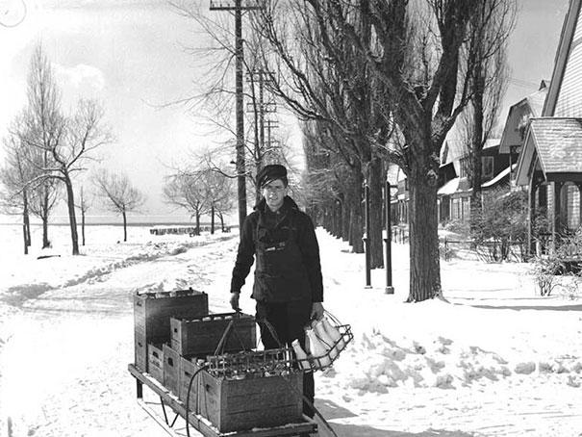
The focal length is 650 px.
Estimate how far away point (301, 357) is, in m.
4.586
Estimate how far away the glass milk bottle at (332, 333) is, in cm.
473.4
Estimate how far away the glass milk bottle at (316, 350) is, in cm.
468.0
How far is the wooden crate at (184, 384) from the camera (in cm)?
462.3
